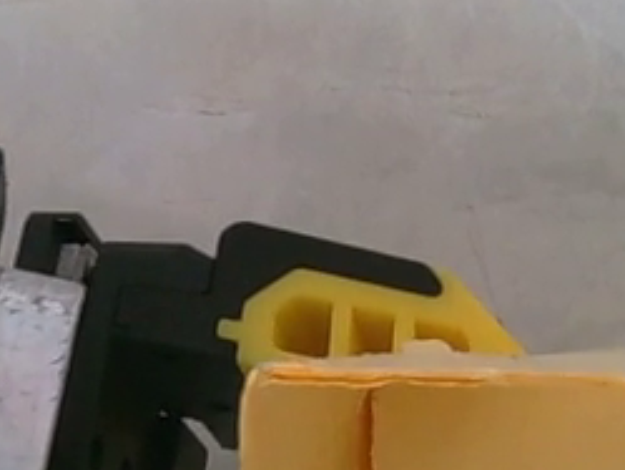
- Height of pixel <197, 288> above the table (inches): 3
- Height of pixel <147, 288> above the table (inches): 4
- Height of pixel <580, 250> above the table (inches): 0
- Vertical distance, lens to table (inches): 9
